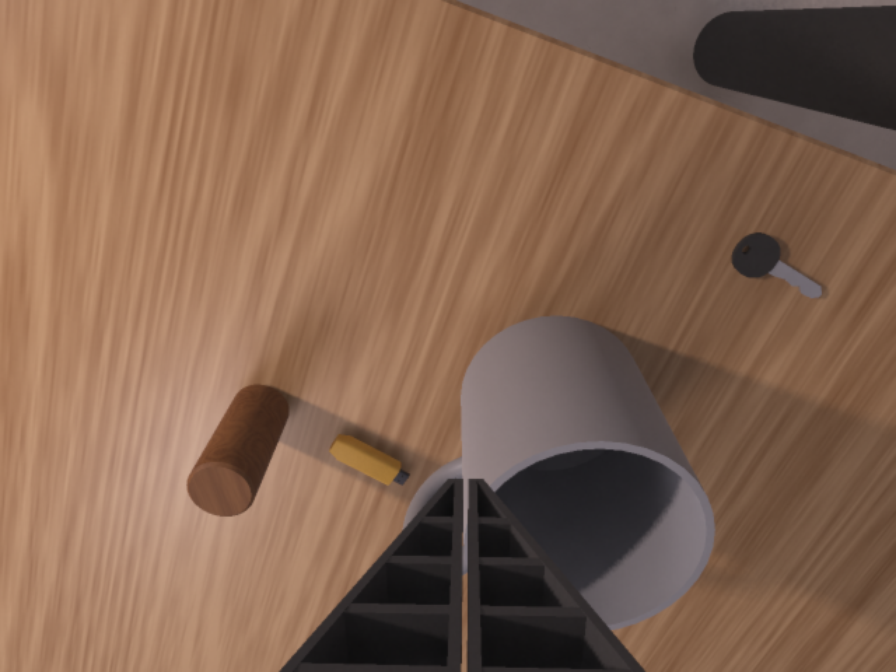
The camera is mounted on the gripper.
How deep is the plug at column 367, row 459 relative to the fingertips, in the gripper's pointing direction? I need it in millimeters.
Approximately 178 mm
do i go right to grab the mug at column 583, row 496? True or false?
True
How should the TCP move vertically in its camera image, up or down, to point straight at the point at column 128, row 151?
Up
How far apart sideways are the gripper tips and the cylinder at column 238, row 452, and in what direction? I need it in millimeters.
Left by 96 mm
110 mm forward along the gripper axis — would that still leave it short of the key at column 769, row 262? True or false?
True
tcp to the cylinder at column 238, row 452 along the approach axis, how far
I need it in millimeters.
Approximately 127 mm
what sideways move puts the gripper in line with the plug at column 367, row 459? I need it in millimeters.
Left by 50 mm
